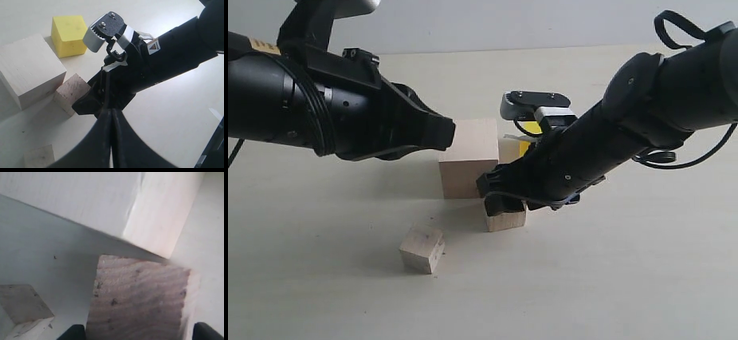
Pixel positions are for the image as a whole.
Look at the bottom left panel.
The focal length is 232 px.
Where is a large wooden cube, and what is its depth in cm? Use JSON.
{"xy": [105, 205], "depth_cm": 8.9}
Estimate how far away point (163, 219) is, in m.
0.117
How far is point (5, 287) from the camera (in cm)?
17.8
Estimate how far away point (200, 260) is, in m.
0.154
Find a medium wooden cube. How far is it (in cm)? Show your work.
Pixel: (139, 314)
Opposite edges: (91, 299), (186, 322)
Size in pixels = √((186 − 91)² + (322 − 299)²) = 98 px
Physical size ≈ 5.0 cm
Distance from the camera = focal length × physical size ÷ size in pixels = 232 × 5.0 ÷ 98 = 11.8 cm
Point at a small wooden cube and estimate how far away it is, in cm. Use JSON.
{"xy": [17, 316], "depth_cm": 16.4}
